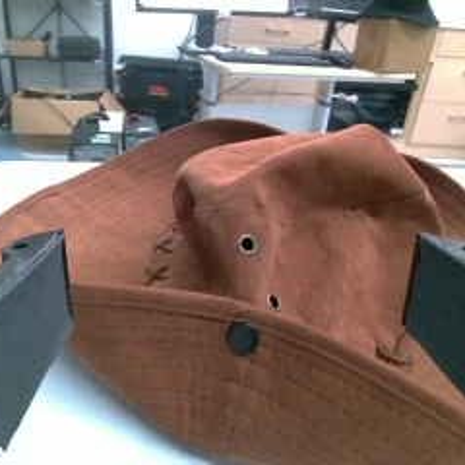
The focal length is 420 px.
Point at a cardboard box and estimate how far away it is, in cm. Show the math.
Pixel: (394, 41)
Edges: (358, 40), (428, 52)
Size in pixels = sqrt((428 - 358)^2 + (52 - 40)^2) = 71 px
Real size ≈ 27.9 cm
Distance from the camera = focal length * real size / size in pixels = 420 * 27.9 / 71 = 165.0 cm
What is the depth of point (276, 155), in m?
0.19
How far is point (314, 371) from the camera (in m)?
0.15
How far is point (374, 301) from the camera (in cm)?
21.0
